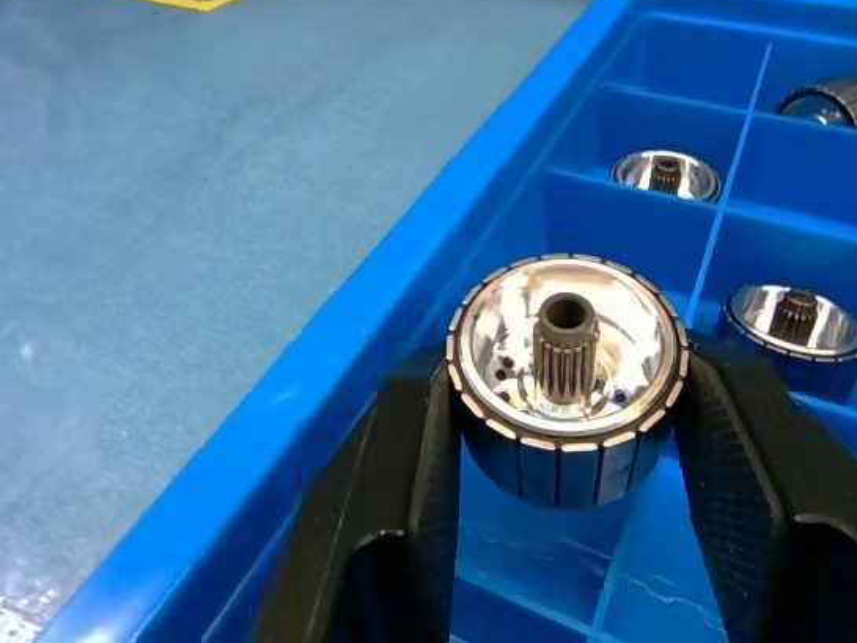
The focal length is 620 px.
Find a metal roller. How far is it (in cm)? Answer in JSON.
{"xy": [568, 376], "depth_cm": 8.9}
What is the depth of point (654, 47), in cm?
24.0
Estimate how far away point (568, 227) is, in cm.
18.9
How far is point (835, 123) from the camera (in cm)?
20.9
